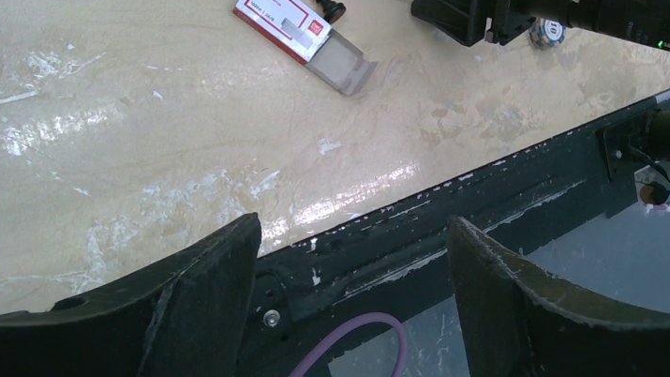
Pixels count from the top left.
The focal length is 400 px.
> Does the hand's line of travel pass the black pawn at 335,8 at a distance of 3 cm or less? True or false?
false
